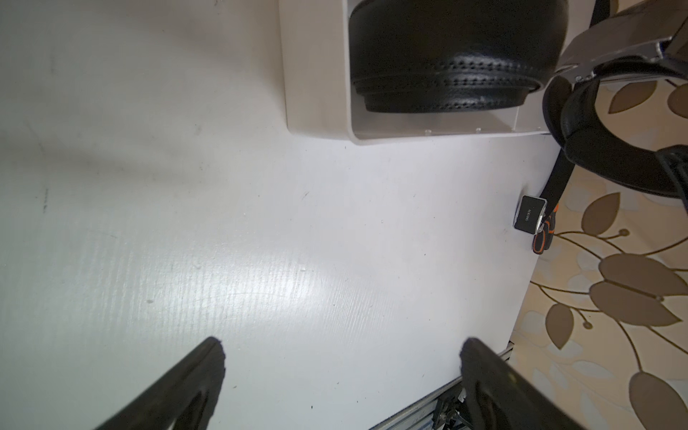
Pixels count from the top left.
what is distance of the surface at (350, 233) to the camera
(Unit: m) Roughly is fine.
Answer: I'd estimate 0.23m.
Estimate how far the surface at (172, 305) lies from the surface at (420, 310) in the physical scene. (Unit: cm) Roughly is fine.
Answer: Approximately 30cm.
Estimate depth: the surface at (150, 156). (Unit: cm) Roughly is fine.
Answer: The depth is 13cm.
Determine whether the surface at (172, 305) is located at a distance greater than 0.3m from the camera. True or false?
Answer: False
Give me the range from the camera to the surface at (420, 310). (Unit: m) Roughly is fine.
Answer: Depth: 0.35m.
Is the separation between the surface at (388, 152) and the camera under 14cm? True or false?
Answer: False
